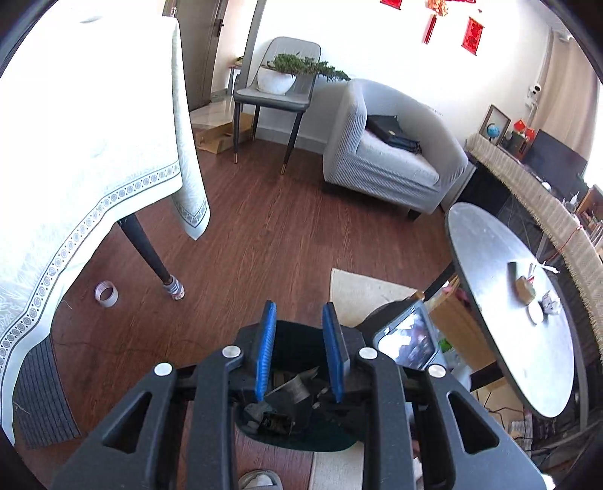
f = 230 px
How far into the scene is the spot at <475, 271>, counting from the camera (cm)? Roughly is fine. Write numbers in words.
twenty-four centimetres
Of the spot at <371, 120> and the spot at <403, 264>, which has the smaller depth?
the spot at <403, 264>
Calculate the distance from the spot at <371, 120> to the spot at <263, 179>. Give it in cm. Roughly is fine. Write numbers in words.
seventy-three centimetres
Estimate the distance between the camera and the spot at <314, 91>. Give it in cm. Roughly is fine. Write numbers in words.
one hundred twenty-nine centimetres
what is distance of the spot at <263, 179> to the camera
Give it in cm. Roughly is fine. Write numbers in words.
one hundred twenty-one centimetres
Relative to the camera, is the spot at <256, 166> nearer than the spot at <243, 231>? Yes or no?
no
